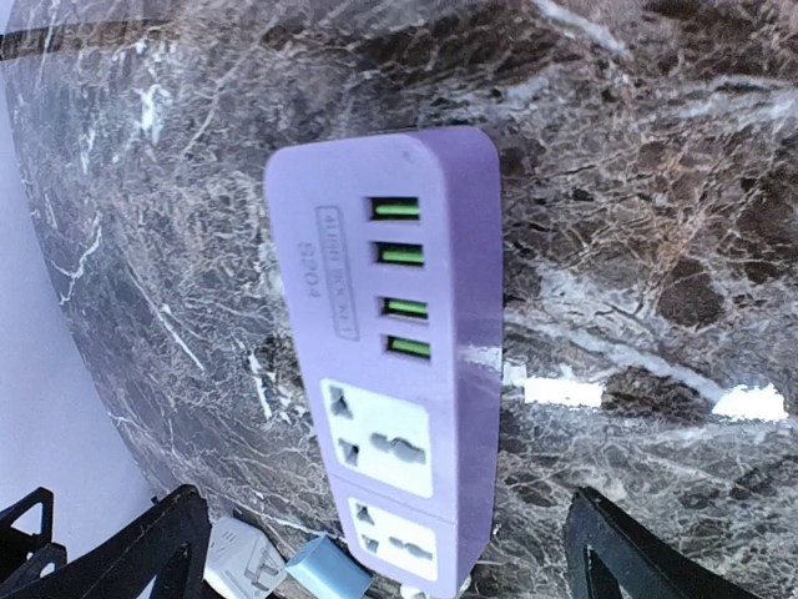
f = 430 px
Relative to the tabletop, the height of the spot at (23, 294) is 3.8 cm.
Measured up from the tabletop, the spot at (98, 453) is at 3.8 cm.
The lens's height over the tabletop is 10.0 cm.
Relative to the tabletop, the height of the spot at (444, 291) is 3.1 cm.
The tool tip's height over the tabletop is 5.0 cm.
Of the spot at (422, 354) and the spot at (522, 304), the spot at (522, 304) is lower.
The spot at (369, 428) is 3.1 cm above the tabletop.
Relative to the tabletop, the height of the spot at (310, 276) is 3.1 cm.
